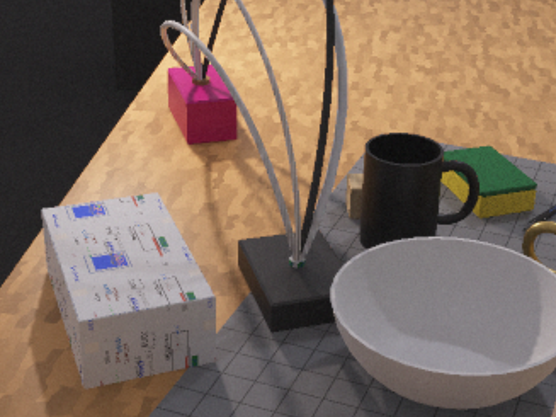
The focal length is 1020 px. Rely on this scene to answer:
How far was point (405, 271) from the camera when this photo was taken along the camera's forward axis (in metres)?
0.817

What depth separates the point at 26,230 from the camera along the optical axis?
105.13 inches

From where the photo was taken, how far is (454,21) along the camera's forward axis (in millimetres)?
1540

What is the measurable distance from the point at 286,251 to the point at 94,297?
0.186 meters

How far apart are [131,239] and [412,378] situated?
0.266m

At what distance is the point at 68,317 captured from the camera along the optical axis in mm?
778

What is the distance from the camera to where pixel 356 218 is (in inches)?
38.51

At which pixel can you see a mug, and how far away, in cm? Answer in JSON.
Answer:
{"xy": [407, 189], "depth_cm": 88.0}

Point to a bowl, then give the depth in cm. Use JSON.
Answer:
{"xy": [453, 319], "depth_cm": 81.2}

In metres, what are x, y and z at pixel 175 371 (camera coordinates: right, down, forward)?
(-0.075, 0.121, 0.769)

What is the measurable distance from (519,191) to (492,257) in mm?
191

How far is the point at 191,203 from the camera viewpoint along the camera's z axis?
3.294 ft

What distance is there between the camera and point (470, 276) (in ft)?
2.681

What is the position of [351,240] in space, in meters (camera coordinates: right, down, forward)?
(0.067, 0.030, 0.942)

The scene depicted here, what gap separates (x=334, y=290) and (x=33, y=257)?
0.988ft

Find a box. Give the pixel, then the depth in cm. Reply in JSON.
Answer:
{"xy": [128, 290], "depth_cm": 75.6}

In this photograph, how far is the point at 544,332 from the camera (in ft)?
2.499
